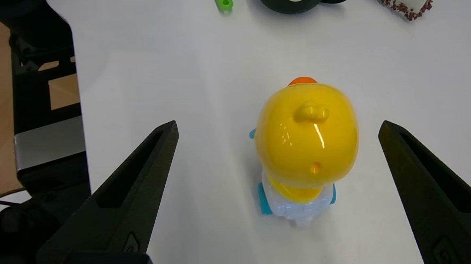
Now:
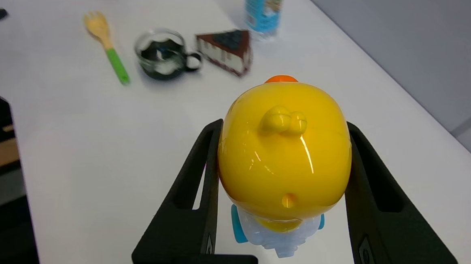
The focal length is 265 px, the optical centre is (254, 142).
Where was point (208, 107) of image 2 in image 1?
[350, 65]
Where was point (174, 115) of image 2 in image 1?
[297, 73]
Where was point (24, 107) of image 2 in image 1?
[88, 36]
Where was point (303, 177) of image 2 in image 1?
moved
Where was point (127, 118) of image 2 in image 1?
[227, 69]
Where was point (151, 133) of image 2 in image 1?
[263, 99]
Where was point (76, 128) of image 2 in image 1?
[154, 77]
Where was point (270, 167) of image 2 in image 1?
moved
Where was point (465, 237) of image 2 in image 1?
out of view
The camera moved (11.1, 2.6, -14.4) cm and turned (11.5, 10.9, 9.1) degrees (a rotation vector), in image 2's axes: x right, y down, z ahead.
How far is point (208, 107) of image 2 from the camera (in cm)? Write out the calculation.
Same point in image 1: (350, 65)
Lens distortion: small
With the camera's turn undone = (350, 65) rotated by (-11.5, -10.9, -9.1) degrees = (285, 113)
Disparity in x = 285 − 208 = 77 px
Pixels from centre = 285 − 254 = 31 px
Depth = (focal length × move right − pixels from centre × move ahead) ÷ disparity = (265 × 11.1 − 31 × (-14.4)) ÷ 77 = (2941.5 − (-446.4)) ÷ 77 = 3387.9 ÷ 77 = 44.0 cm
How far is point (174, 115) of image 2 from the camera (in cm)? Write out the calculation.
Same point in image 1: (297, 73)
Lens distortion: small
With the camera's turn undone = (297, 73) rotated by (-11.5, -10.9, -9.1) degrees = (239, 126)
Disparity in x = 239 − 174 = 65 px
Pixels from centre = 239 − 254 = -15 px
Depth = (focal length × move right − pixels from centre × move ahead) ÷ disparity = (265 × 11.1 − (-15) × (-14.4)) ÷ 65 = (2941.5 − 216) ÷ 65 = 2725.5 ÷ 65 = 41.9 cm
